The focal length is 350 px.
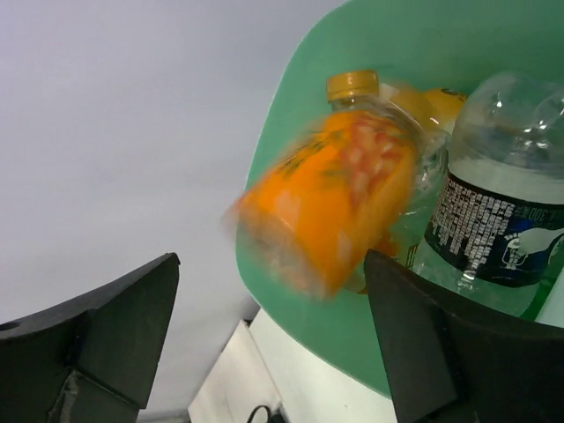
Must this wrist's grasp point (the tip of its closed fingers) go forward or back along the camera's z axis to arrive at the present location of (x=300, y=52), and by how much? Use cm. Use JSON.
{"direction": "forward", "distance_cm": 9.1}

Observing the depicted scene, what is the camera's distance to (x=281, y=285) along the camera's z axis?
24.7cm

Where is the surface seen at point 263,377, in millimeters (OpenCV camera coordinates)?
(-34, 281, 595)

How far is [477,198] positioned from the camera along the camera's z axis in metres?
0.15

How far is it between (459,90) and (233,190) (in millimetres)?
345

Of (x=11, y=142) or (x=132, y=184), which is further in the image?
(x=132, y=184)

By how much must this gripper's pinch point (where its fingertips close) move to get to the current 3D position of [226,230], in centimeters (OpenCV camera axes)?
(-8.6, 0.7, 41.1)

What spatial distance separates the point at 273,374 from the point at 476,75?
0.52 m

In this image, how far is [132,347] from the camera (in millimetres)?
104

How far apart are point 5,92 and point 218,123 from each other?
0.736ft

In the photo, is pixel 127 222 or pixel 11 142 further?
pixel 127 222

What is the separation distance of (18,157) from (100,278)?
0.676 feet

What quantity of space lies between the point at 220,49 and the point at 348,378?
450mm

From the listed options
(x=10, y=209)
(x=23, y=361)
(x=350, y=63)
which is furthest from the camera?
(x=10, y=209)

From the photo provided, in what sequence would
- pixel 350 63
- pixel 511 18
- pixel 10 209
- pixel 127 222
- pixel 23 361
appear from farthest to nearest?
1. pixel 127 222
2. pixel 10 209
3. pixel 350 63
4. pixel 511 18
5. pixel 23 361

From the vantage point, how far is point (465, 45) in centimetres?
21.6

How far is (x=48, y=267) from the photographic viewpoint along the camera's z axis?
46.6 cm

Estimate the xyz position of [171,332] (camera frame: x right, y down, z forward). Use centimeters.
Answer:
(-20.4, 21.6, 63.2)

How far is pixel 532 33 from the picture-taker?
18.4 centimetres

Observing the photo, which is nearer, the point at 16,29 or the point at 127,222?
the point at 16,29

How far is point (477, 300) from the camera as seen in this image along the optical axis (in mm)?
154

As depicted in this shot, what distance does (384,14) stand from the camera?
214 millimetres

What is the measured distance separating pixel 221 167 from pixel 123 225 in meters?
0.16

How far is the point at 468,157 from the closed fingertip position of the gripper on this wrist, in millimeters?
96

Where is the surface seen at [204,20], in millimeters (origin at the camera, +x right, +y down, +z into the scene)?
(-89, -218, 389)

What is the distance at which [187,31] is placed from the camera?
388 millimetres

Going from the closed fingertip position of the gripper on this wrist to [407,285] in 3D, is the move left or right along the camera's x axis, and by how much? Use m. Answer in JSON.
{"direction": "right", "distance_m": 0.042}
